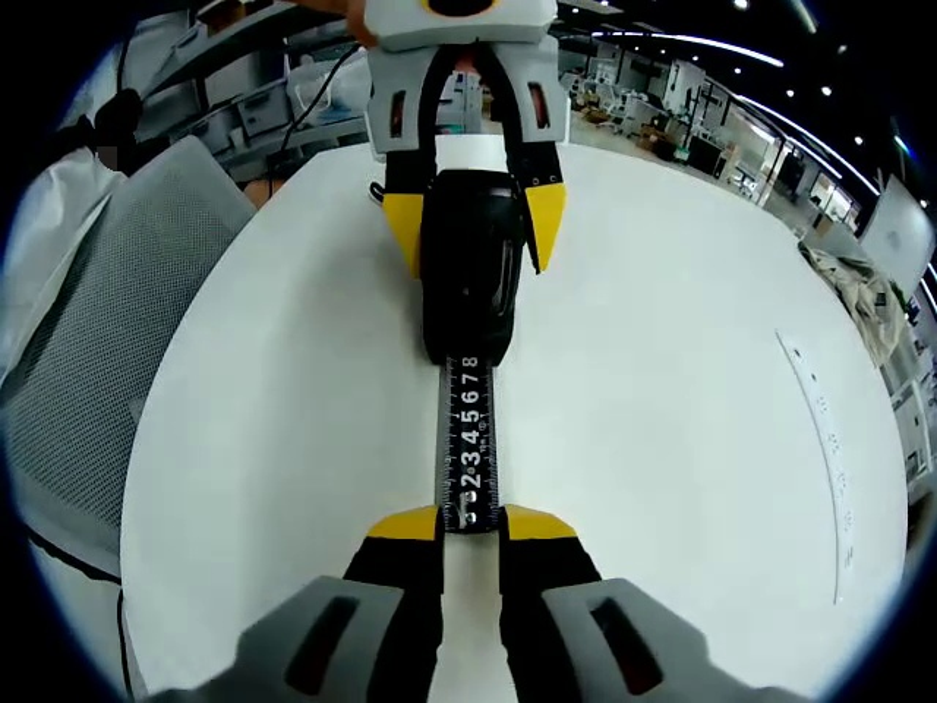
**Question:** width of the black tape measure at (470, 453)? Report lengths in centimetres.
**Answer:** 2.2 centimetres

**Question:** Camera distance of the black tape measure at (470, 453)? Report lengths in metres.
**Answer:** 0.128 metres

